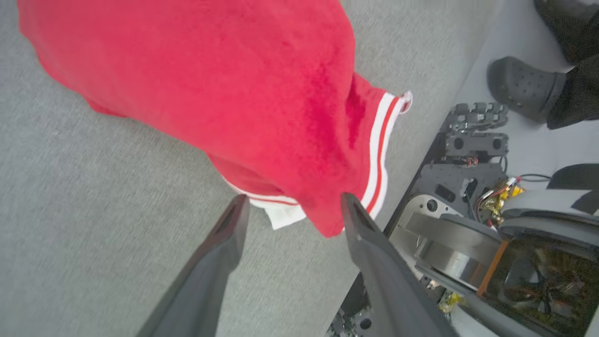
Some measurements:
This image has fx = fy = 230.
range to the spot at pixel (250, 157): 150 mm
range to the spot at pixel (42, 194): 168 mm
range to the spot at pixel (301, 289): 225 mm
range to the spot at pixel (72, 195): 171 mm
